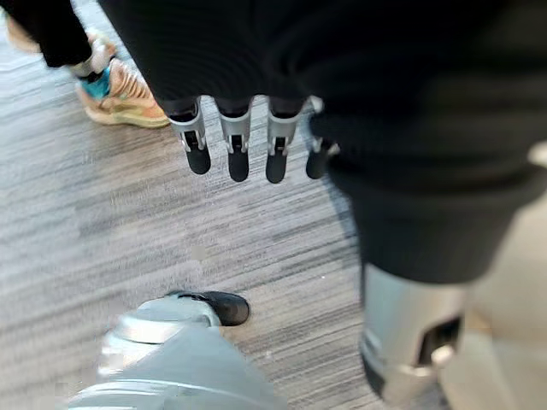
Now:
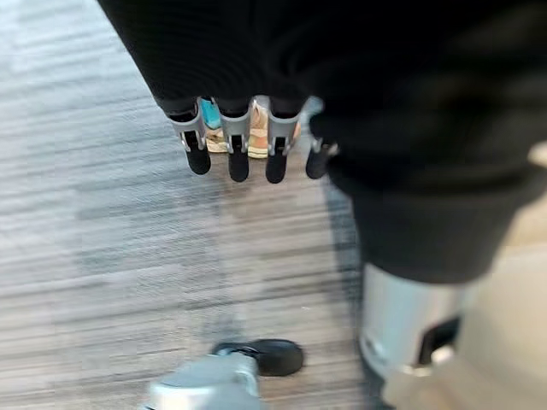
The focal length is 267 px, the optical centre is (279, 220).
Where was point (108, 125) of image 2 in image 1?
[96, 139]
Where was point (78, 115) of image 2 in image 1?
[63, 134]
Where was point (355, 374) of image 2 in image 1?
hidden
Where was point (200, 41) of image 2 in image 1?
on the gripper
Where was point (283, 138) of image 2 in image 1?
on the gripper
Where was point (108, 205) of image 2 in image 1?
[112, 216]
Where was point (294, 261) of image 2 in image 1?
[304, 237]
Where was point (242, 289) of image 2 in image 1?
[260, 271]
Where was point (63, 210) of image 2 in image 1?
[66, 229]
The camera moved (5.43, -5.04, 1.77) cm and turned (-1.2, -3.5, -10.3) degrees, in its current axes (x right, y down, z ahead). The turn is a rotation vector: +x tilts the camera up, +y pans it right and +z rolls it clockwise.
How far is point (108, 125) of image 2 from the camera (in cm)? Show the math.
Match in image 1: (96, 139)
Lens distortion: small
Without the rotation = (96, 139) rotated by (1.2, 3.5, 10.3) degrees = (135, 107)
Shift in x = 135 - 108 = 27 px
Pixels from centre = 135 - 279 = -144 px
Depth = (focal length * move right - pixels from centre * move ahead) / shift = (267 * 5.43 - (-144) * 1.77) / 27 = (1449.81 - (-254.88)) / 27 = 1704.69 / 27 = 63.1 cm
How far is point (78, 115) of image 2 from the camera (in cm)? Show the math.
Match in image 1: (63, 134)
Lens distortion: small
Without the rotation = (63, 134) rotated by (1.2, 3.5, 10.3) degrees = (105, 97)
Shift in x = 105 - 78 = 27 px
Pixels from centre = 105 - 279 = -174 px
Depth = (focal length * move right - pixels from centre * move ahead) / shift = (267 * 5.43 - (-174) * 1.77) / 27 = (1449.81 - (-307.98)) / 27 = 1757.79 / 27 = 65.1 cm
